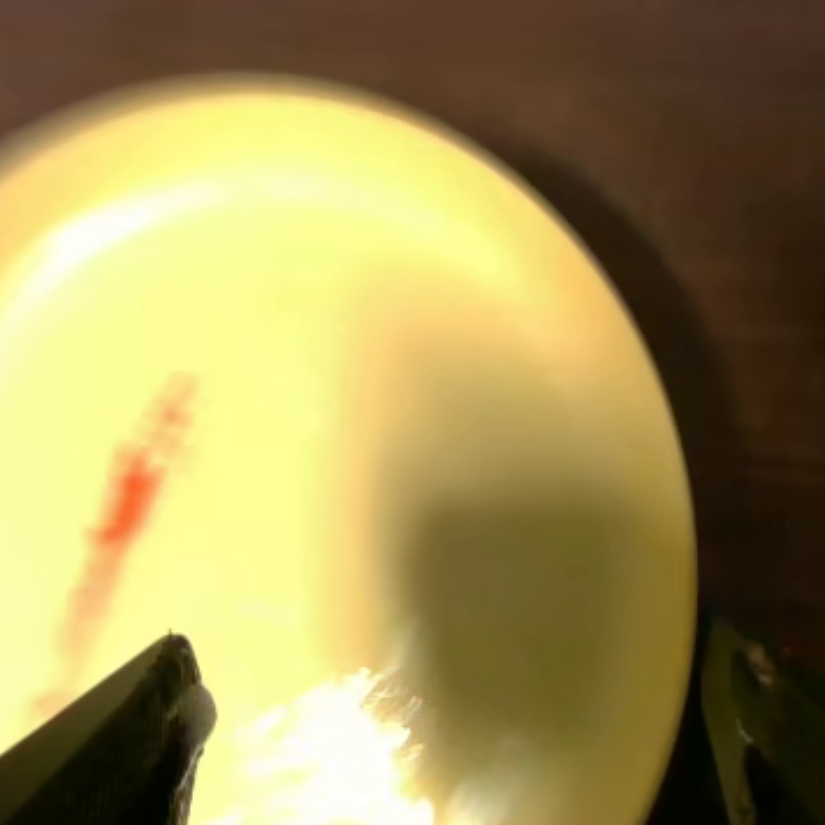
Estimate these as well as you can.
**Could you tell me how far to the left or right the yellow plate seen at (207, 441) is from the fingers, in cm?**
5 centimetres left

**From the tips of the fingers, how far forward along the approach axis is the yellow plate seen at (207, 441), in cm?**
around 7 centimetres

